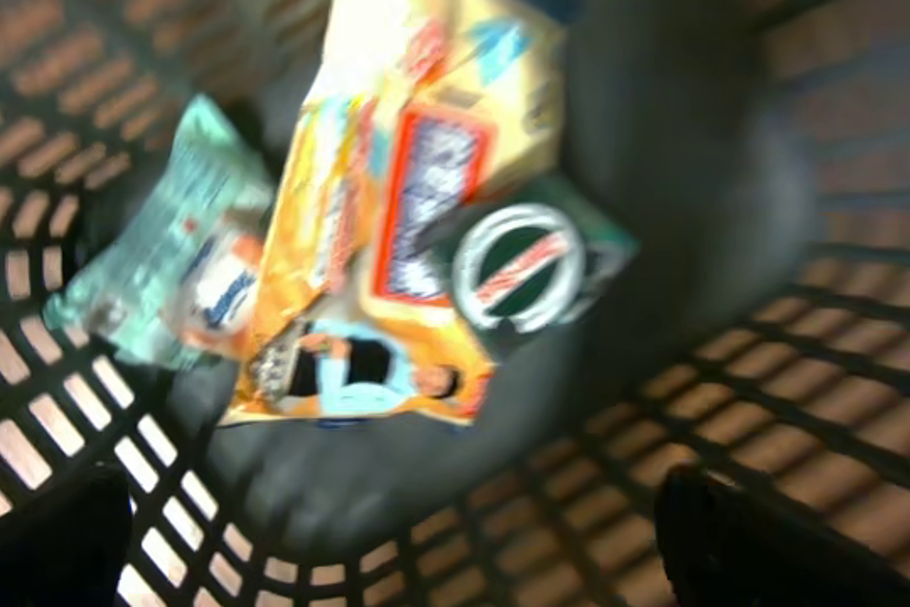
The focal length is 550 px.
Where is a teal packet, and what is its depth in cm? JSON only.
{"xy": [213, 184], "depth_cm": 23.3}
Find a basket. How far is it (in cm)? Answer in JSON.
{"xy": [745, 135], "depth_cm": 29.0}
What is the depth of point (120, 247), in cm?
23.2
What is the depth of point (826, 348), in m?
0.25
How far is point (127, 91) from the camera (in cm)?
18.9
